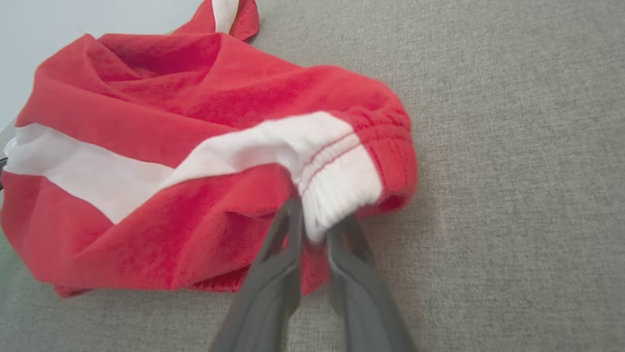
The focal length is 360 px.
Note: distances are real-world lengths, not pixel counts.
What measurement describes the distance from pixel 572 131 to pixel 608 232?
40 mm

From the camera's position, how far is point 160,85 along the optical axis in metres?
0.19

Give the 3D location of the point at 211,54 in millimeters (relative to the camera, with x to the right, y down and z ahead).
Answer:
(-53, -64, 196)

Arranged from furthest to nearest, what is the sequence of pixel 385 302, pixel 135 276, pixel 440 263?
1. pixel 135 276
2. pixel 440 263
3. pixel 385 302

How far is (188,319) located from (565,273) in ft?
0.46

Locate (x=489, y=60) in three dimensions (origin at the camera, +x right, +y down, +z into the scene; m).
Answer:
(0.080, -0.052, 0.162)

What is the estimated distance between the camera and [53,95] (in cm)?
18.4

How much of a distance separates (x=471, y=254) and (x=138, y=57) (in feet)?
0.65

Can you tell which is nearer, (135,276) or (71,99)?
(135,276)

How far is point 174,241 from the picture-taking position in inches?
5.40

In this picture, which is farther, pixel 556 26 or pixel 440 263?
pixel 556 26

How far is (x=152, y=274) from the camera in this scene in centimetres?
14.0

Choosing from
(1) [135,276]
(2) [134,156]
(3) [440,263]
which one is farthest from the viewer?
(2) [134,156]

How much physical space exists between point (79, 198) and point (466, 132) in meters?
0.18

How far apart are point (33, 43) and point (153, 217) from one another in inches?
34.72

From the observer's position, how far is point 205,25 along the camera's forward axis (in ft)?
0.91

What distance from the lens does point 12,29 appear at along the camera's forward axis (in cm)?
76.2

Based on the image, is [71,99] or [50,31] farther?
[50,31]

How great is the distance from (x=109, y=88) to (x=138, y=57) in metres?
0.03

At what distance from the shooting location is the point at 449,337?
0.343ft

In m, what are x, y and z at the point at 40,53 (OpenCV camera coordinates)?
(-0.581, -0.261, 0.789)

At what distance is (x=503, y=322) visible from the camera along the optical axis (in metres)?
0.10

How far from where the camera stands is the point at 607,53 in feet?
0.45
